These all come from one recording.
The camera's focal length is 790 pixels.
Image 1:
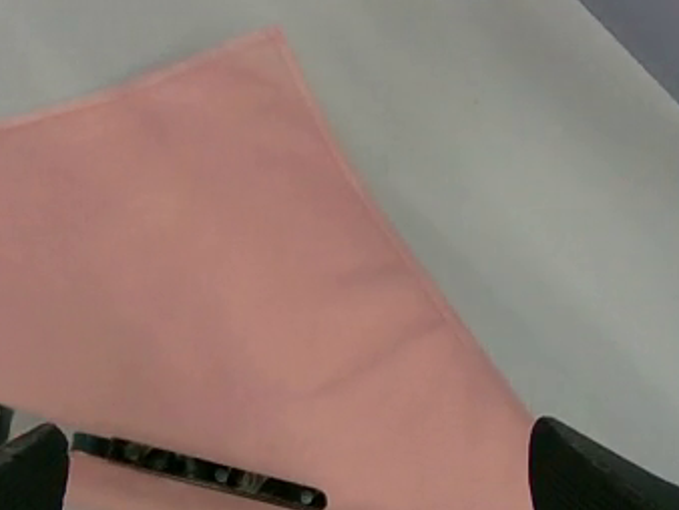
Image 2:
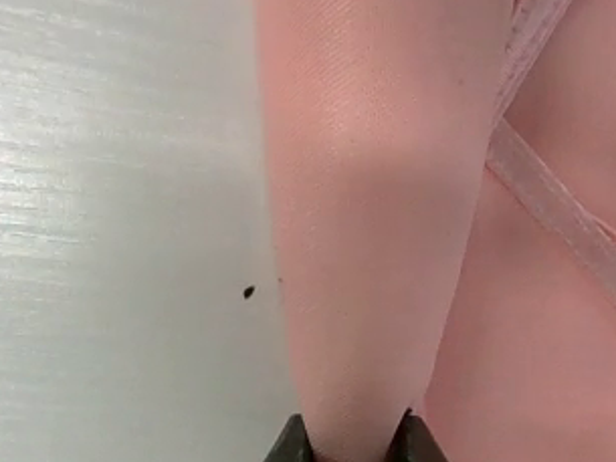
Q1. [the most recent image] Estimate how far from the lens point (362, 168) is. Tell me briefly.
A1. Roughly 4.9 inches.

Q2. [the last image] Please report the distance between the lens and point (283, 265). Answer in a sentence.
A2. The camera is 5.5 inches from point (283, 265).

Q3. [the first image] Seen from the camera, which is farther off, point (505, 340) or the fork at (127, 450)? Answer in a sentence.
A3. Point (505, 340) is the farther one.

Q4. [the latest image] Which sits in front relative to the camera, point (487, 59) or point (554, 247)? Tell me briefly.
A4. Going with point (487, 59).

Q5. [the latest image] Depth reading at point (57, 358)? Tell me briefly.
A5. Close to 5.7 inches.

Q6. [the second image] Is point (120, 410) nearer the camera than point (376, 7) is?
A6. No.

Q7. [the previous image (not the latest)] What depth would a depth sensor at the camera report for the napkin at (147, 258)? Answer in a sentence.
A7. That's 17.9 inches.

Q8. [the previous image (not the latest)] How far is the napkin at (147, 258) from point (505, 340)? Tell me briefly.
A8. Approximately 8.9 inches.

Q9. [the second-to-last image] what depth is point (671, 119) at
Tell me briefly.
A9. 26.6 inches from the camera.

